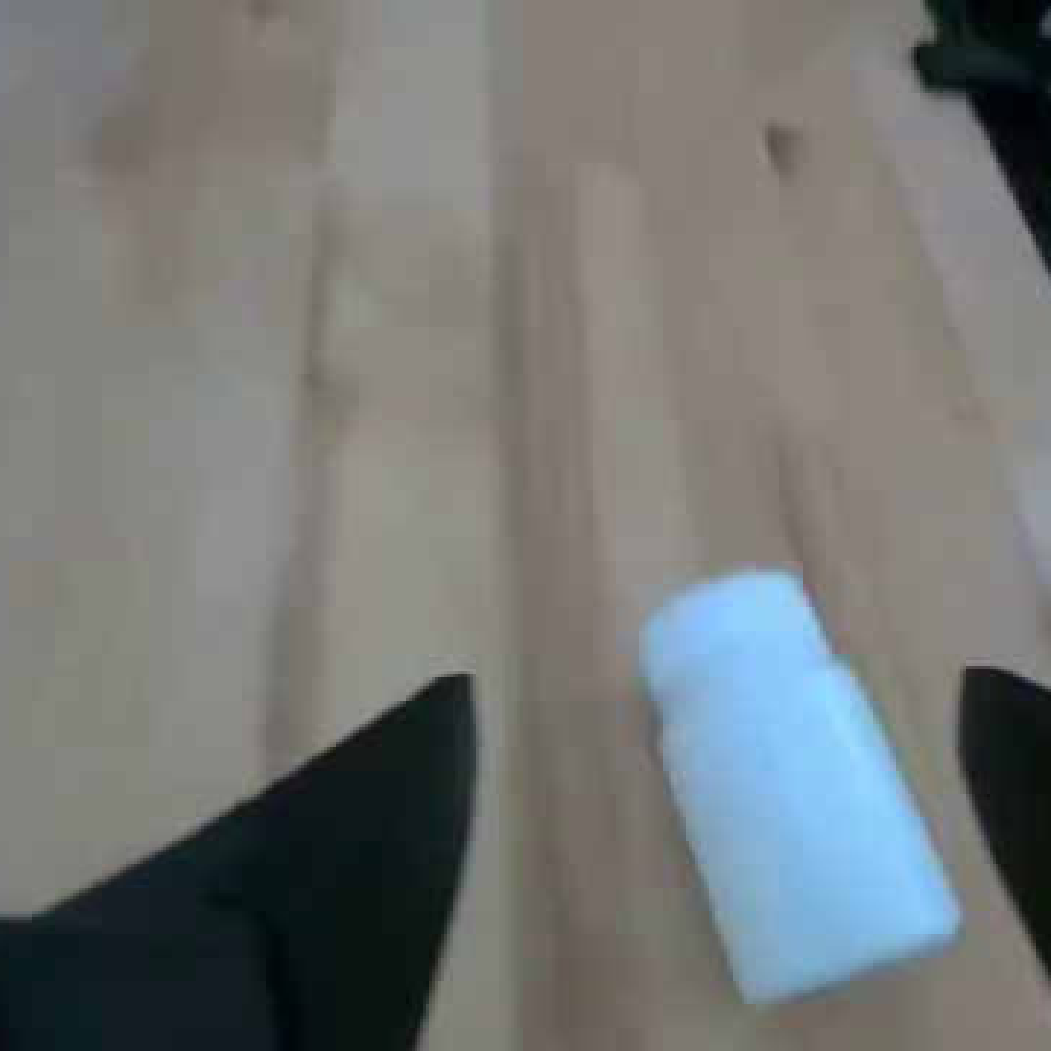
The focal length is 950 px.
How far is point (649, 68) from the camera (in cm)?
32.9
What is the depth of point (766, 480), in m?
0.243
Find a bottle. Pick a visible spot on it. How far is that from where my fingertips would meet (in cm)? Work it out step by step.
Where the fingertips would meet: at (711, 701), depth ≈ 11.0 cm
Bottle: at (833, 903), depth ≈ 15.4 cm
Forward = object depth - fingertip depth = 15.4 - 11.0 = 4.4 cm
Right of the fingertips ≈ 2.4 cm
Down from the fingertips ≈ 4.1 cm
Total distance = √(forward² + right² + down²) = √(4.4² + 2.4² + 4.1²) = 6.5 cm
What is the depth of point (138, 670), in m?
0.186
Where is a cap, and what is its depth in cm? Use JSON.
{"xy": [737, 617], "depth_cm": 18.6}
